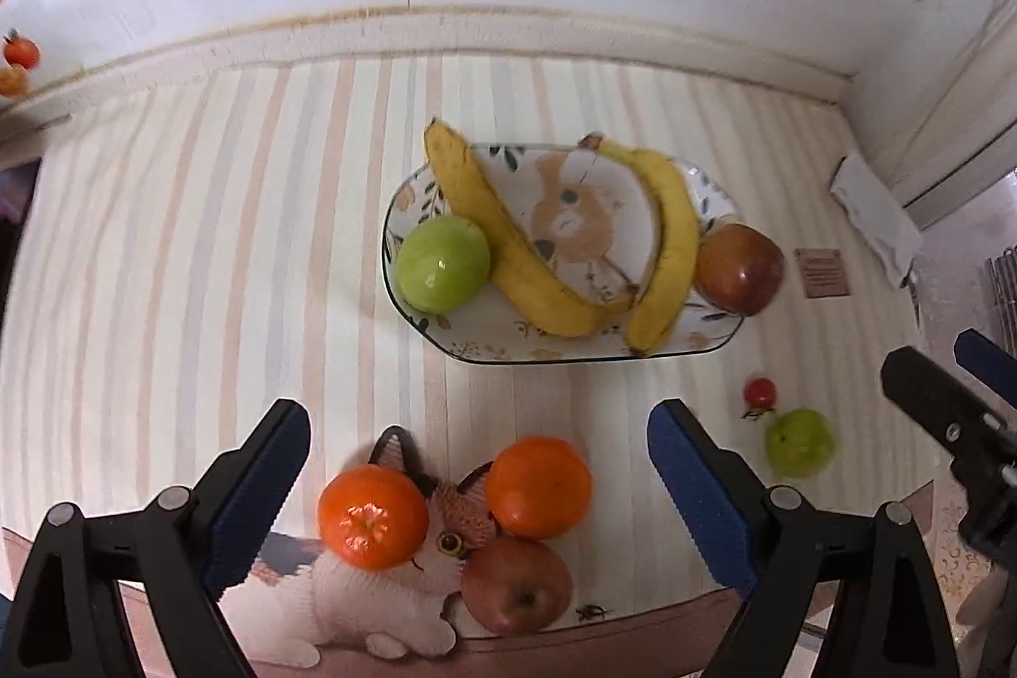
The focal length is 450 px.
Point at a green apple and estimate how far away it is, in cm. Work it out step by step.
Position in the image: (444, 265)
Edge pixels: (401, 301), (480, 229)
Size in pixels = √((480 − 401)² + (301 − 229)²) = 107 px
Physical size ≈ 6.3 cm
Depth = focal length × physical size / size in pixels = 450 × 6.3 / 107 = 26.5 cm
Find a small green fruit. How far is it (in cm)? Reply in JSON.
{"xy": [800, 443], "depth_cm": 24.8}
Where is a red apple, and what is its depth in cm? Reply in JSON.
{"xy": [740, 270], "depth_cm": 25.2}
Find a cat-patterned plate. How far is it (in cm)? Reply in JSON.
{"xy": [533, 354], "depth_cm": 27.6}
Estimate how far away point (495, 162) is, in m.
0.33
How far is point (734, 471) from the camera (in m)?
0.07
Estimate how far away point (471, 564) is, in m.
0.22
